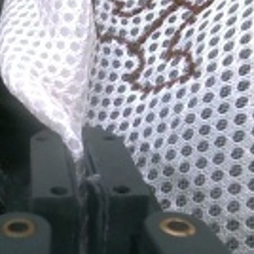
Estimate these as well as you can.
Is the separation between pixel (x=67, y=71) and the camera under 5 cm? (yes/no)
no

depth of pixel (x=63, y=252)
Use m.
Maybe 0.078 m.

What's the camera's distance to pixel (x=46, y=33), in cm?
It's about 12.8 cm away.

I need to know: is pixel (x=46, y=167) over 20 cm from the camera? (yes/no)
no

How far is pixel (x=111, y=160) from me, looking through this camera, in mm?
Looks like 93 mm.

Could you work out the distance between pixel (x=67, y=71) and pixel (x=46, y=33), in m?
Straight line: 0.020 m.

